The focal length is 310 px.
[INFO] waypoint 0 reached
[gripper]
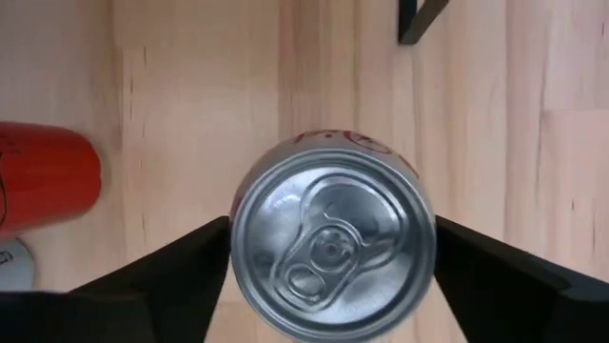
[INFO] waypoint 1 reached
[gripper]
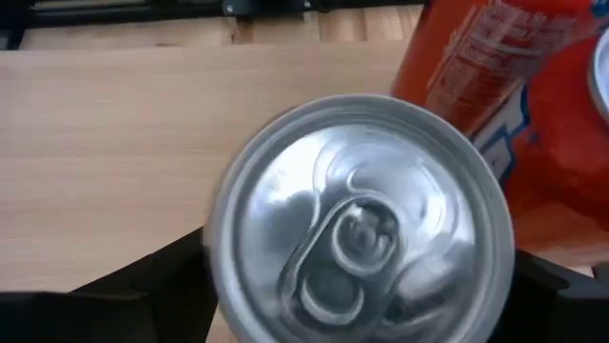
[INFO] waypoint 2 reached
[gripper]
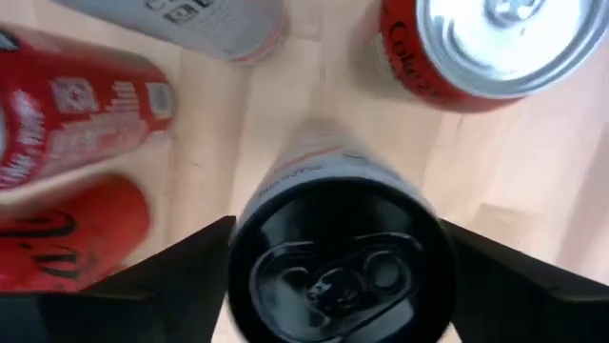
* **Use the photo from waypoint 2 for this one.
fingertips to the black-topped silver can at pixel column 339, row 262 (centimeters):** 3.5
